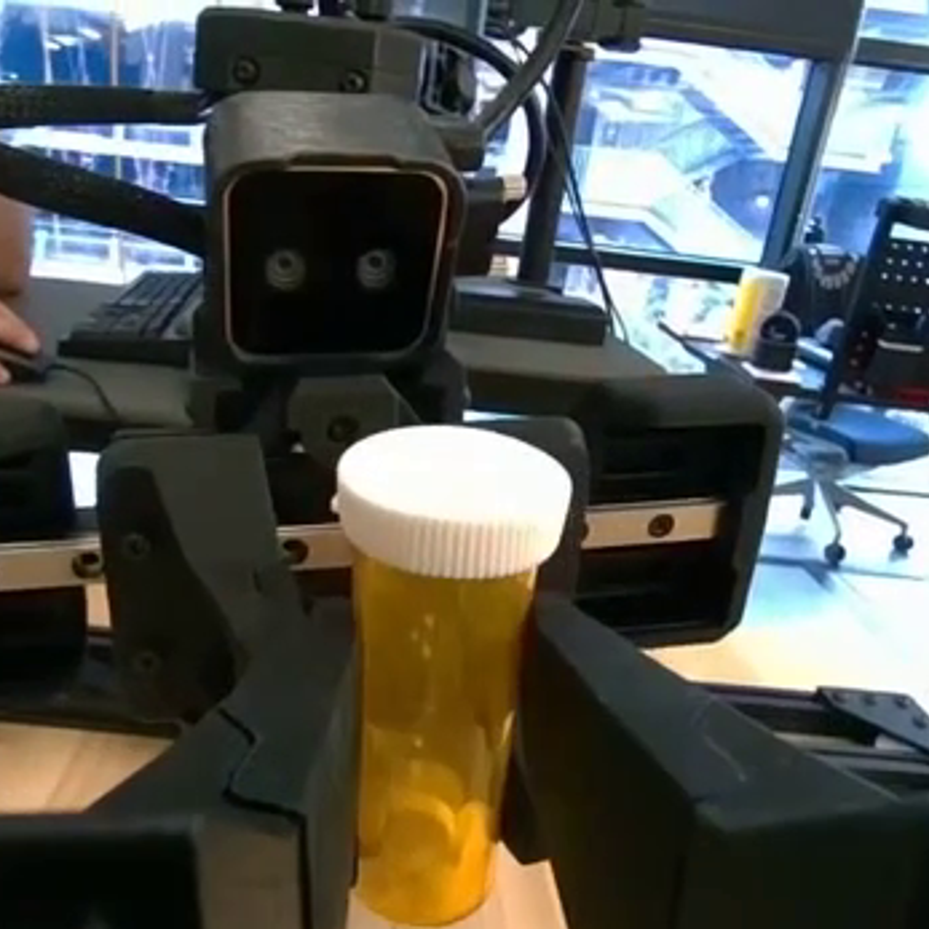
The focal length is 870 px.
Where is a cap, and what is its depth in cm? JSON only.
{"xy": [456, 510], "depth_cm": 9.0}
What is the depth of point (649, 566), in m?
0.201
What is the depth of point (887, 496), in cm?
343.4
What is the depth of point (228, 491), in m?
0.159
